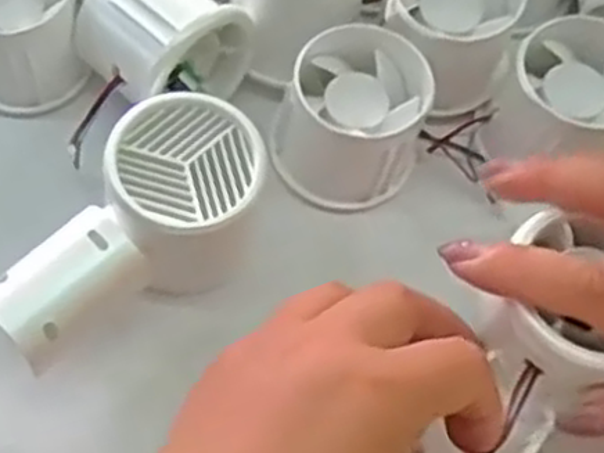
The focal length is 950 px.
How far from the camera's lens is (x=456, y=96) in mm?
403

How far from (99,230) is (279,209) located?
87mm

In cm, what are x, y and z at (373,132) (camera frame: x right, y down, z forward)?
(2.6, -3.5, 35.8)

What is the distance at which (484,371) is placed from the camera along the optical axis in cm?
29.5

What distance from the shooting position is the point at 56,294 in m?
0.306

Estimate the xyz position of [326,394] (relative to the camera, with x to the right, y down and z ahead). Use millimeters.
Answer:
(6, 45, 257)

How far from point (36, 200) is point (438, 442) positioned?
17.8 cm

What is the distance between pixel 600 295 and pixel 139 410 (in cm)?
16.3

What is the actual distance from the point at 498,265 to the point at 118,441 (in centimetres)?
14.8

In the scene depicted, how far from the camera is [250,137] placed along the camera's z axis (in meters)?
0.336

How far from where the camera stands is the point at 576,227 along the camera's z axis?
1.086 ft

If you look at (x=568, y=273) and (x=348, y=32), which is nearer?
(x=568, y=273)

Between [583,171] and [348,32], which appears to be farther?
[348,32]

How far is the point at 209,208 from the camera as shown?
32.5 centimetres

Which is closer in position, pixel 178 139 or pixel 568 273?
pixel 568 273

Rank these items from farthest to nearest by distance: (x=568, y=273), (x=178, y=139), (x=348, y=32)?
(x=348, y=32)
(x=178, y=139)
(x=568, y=273)

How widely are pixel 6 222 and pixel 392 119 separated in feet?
0.510

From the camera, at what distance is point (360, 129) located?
0.358m

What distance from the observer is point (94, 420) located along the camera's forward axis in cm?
33.9

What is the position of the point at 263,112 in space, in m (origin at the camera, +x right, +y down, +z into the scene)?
(-0.016, -0.047, 0.391)

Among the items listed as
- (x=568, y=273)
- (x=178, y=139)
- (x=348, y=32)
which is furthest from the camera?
(x=348, y=32)

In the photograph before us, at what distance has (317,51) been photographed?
1.204ft

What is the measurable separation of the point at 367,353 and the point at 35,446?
13.6cm
